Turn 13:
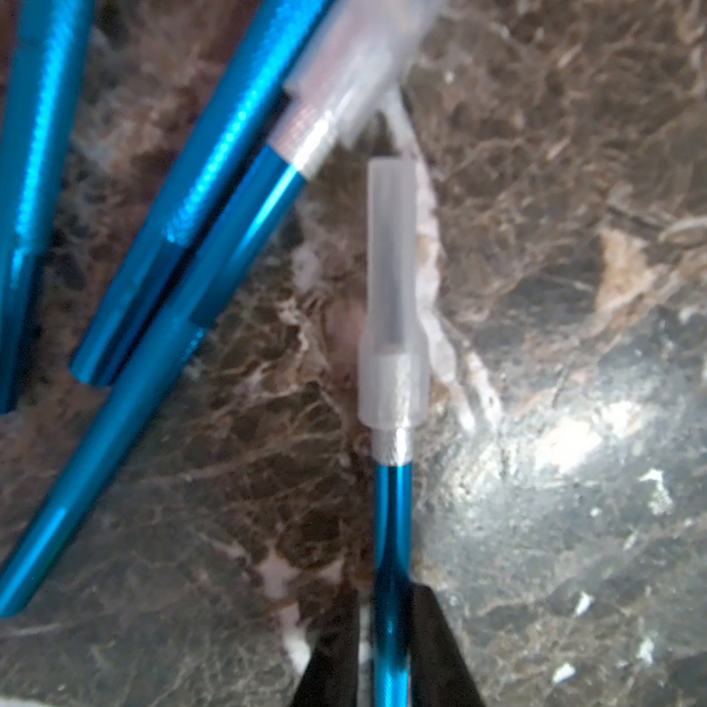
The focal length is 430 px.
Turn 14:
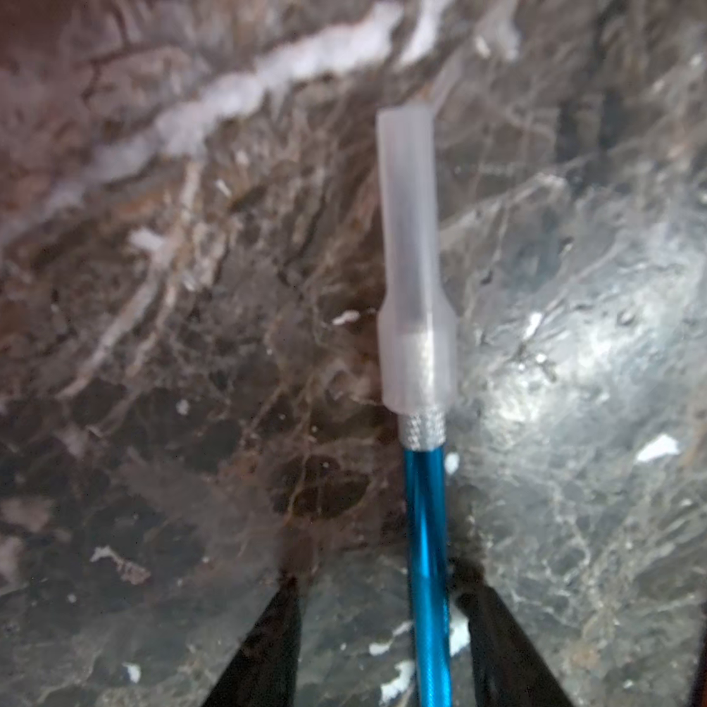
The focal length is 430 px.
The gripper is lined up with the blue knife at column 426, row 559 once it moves 0.9 cm right and 1.6 cm up.
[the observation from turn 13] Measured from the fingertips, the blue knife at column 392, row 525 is 2.3 cm away.
